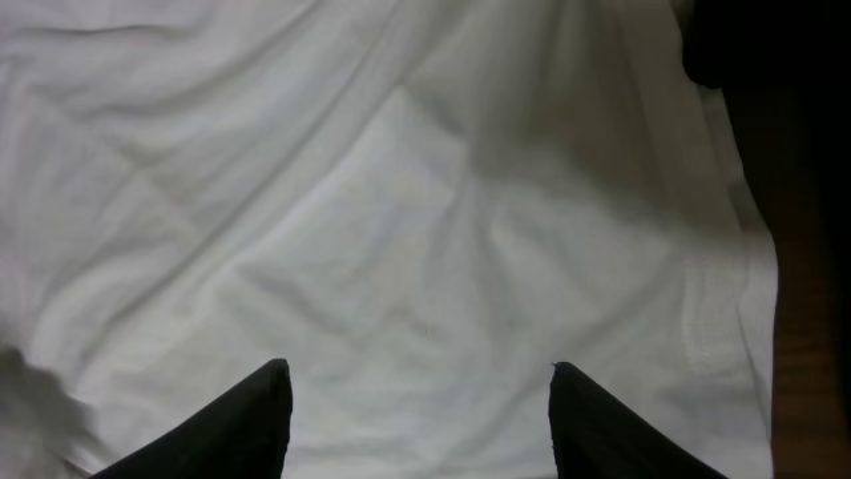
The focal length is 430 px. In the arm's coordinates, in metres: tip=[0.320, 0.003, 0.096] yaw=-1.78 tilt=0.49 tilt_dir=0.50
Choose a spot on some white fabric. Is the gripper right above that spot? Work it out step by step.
White fabric: pixel (391, 192)
Going straight down, the gripper lands at: (499, 300)
Offset right in the picture ≈ -0.053 m
Offset up in the picture ≈ 0.049 m
Picture right, in the arm's axes = (cos(yaw), sin(yaw)) = (cos(-1.78), sin(-1.78)) = (-0.208, -0.978)
Picture up, in the arm's axes = (-sin(yaw), cos(yaw)) = (0.978, -0.208)
Move = offset right × picture right + offset up × picture up = -0.053 × (-0.208, -0.978) + 0.049 × (0.978, -0.208) = (0.059, 0.042) m
Goal = tip + move = (0.320, 0.003) + (0.059, 0.042) = (0.379, 0.045) m
Distance to move = √(0.059² + 0.042²) = 0.072 m
Lined up (within 0.02 m)? 0.072 ≥ 0.02, so no
